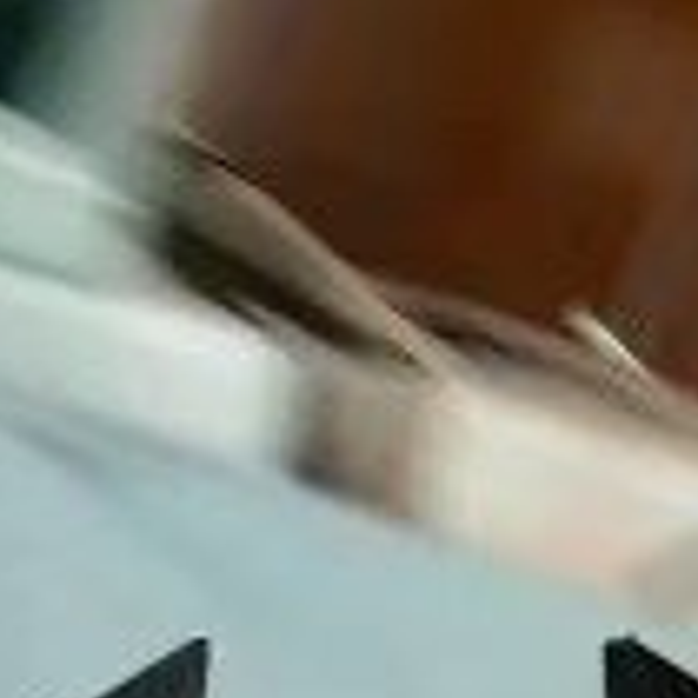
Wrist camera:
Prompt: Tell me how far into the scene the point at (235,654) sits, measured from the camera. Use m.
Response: 0.419 metres, roughly.

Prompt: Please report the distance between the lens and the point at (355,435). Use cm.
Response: Somewhere near 42.2 centimetres.

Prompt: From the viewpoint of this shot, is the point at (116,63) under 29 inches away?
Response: yes

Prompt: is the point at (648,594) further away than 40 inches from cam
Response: no

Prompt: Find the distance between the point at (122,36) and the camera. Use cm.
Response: Roughly 36.5 centimetres.

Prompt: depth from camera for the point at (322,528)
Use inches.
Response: The depth is 16.7 inches.

